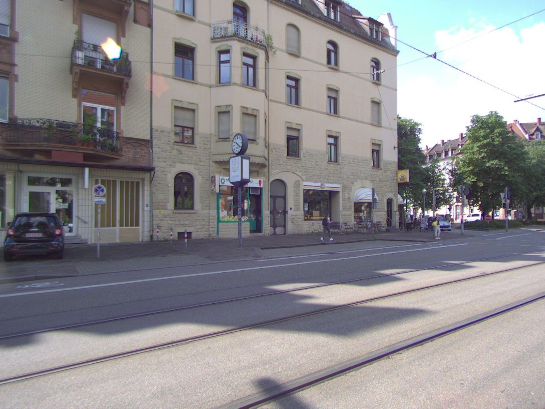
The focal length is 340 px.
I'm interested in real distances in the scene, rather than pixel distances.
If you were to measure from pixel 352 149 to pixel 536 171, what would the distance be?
32.8 metres

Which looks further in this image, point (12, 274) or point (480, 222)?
point (480, 222)

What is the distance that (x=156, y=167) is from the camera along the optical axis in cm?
1764

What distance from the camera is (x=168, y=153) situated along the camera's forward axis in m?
18.0

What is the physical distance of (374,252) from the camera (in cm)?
1366

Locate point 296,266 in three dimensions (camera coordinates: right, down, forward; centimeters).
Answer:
(72, 178, 1007)

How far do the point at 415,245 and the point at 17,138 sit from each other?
1867 centimetres

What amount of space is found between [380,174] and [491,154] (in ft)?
68.9

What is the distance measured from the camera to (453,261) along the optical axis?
1013 cm

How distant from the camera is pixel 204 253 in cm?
1329

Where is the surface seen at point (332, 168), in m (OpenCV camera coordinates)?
(4.49, -2.62, 25.08)

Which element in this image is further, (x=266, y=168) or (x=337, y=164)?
(x=337, y=164)

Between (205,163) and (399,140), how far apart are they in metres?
24.3

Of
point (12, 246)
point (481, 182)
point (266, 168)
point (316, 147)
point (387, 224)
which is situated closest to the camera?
point (12, 246)

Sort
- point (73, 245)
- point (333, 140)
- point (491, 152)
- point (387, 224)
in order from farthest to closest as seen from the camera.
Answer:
1. point (491, 152)
2. point (387, 224)
3. point (333, 140)
4. point (73, 245)

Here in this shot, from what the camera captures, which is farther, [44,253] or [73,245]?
[73,245]

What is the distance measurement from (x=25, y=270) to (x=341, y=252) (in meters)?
10.9

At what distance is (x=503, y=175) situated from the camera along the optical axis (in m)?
37.6

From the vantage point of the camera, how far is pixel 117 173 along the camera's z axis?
16.5 metres

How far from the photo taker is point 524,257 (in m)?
11.1

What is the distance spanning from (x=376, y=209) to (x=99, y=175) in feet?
68.2

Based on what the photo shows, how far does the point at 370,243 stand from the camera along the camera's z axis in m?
18.1

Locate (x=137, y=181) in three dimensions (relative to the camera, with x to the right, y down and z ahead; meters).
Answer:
(-6.97, -1.13, 17.29)
